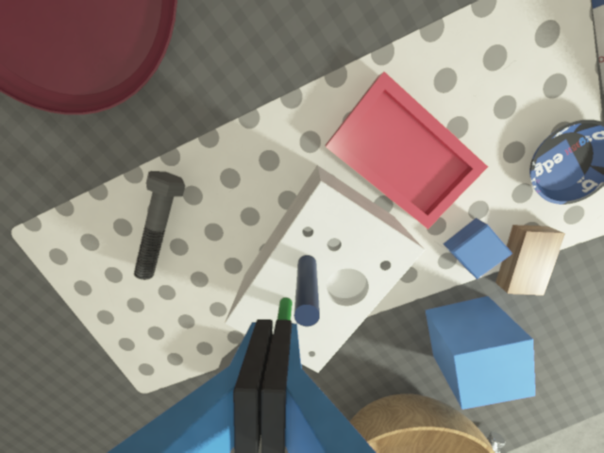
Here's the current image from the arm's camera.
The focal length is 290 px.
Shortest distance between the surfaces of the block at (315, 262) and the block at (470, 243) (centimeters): 4.9
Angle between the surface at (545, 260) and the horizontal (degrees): 0
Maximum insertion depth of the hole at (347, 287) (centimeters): 0.9
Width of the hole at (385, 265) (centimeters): 0.7
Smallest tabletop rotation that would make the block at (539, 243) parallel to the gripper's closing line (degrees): 89
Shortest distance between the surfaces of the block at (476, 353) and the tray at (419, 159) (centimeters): 8.6
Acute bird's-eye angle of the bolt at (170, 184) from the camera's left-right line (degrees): 68
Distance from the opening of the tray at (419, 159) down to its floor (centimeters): 0.8
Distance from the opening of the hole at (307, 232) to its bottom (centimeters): 1.0
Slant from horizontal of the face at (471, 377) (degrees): 0
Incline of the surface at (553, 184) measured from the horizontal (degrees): 1
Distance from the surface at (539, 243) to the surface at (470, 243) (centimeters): 5.4
